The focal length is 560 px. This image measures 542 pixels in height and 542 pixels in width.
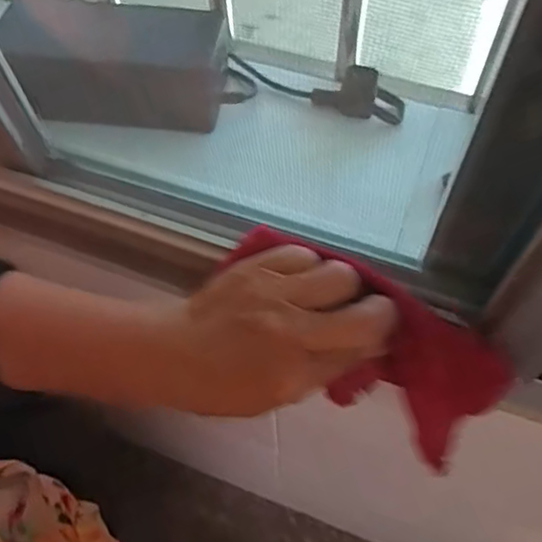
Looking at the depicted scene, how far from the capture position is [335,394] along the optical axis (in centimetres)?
39.5

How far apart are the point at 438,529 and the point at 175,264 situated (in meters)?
0.745

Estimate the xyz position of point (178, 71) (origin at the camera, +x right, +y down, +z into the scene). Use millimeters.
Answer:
(-74, -159, 447)

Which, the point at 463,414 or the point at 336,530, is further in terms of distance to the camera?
the point at 336,530

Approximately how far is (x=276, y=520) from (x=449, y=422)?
3.202ft

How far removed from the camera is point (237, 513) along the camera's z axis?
120.3 cm

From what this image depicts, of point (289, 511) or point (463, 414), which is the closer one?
point (463, 414)

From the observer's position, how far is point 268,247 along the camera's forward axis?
28.8cm

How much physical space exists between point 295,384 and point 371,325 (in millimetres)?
45

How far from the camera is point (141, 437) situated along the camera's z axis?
102.9cm

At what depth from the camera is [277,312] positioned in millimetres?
262

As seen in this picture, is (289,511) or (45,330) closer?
(45,330)

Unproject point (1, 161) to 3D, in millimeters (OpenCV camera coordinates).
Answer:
(-170, -69, 352)

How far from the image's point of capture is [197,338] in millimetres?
276

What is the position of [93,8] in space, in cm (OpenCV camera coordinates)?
(-15.3, -22.6, 47.9)

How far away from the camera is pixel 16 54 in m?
0.444

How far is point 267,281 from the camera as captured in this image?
27.2 cm

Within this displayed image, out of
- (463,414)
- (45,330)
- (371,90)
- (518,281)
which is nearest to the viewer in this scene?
(518,281)

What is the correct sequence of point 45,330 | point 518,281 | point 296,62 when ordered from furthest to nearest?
point 296,62 > point 45,330 > point 518,281

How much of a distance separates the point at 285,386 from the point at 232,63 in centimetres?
36.3

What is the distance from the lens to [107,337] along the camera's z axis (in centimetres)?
28.1

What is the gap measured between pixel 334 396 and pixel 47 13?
395 mm

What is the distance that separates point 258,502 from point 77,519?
0.897 m
